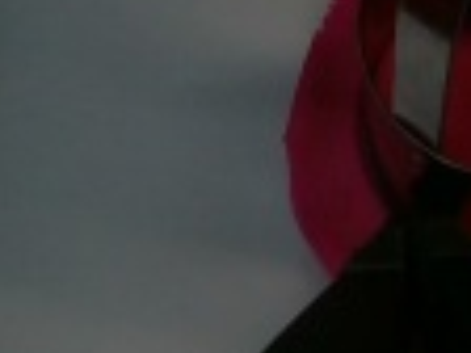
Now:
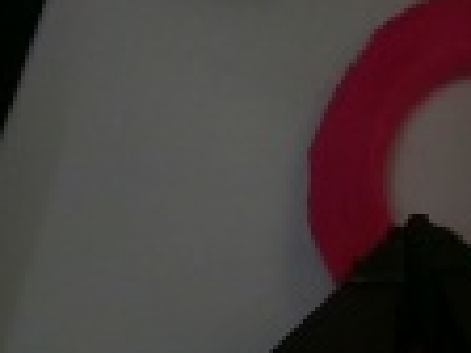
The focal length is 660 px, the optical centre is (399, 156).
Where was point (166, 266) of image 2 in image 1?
[85, 261]
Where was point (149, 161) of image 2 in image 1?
[69, 152]
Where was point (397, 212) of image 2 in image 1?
moved
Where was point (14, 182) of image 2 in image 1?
out of view
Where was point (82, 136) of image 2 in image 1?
out of view
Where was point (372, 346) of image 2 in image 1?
on the gripper
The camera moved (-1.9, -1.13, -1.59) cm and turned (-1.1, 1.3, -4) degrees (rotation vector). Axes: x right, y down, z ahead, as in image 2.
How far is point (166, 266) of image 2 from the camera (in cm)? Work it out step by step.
Same point in image 1: (85, 261)
Lens distortion: small, but non-square pixels can throw off triangulation
Depth ≈ 17.2 cm
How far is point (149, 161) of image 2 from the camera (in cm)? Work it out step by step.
Same point in image 1: (69, 152)
Lens distortion: small
Without the rotation = (69, 152) rotated by (1.1, -1.3, 4) degrees = (51, 115)
Shift in x = 51 - 149 = -98 px
Pixels from centre = 51 - 399 = -348 px
Depth = (focal length * move right - pixels from centre * move ahead) / shift = (660 * (-1.9) - (-348) * (-1.59)) / (-98) = (-1254 - 553.32) / (-98) = -1807.32 / (-98) = 18.4 cm
